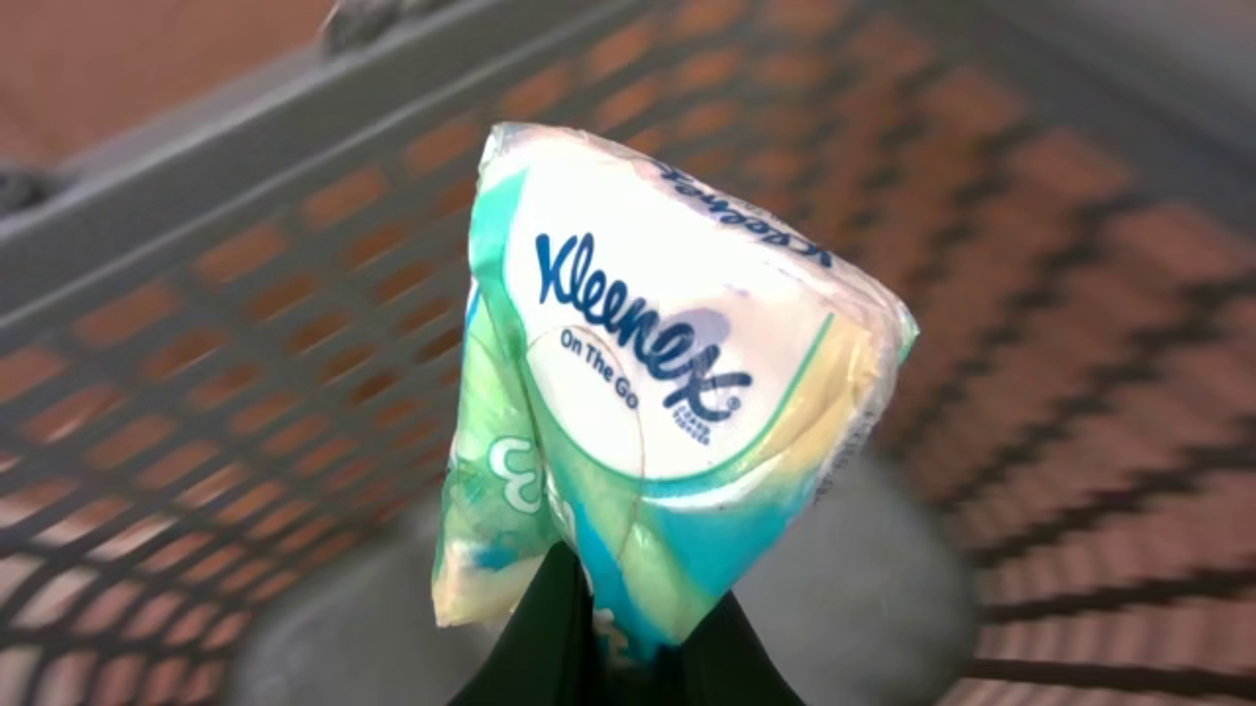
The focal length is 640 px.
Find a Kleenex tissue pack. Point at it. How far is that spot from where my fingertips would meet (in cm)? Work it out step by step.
Where the fingertips would meet: pixel (623, 580), depth ≈ 9.5 cm
Kleenex tissue pack: pixel (687, 346), depth ≈ 6.8 cm
Forward = object depth - fingertip depth = 6.8 - 9.5 = -2.7 cm
Right of the fingertips ≈ 0.7 cm
Down from the fingertips ≈ -3.5 cm
Straight-line distance = √(forward² + right² + down²) = √((-2.7)² + 0.7² + (-3.5)²) = 4.5 cm
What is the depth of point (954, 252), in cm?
23.2
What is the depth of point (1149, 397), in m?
0.195
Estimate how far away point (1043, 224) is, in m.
0.197
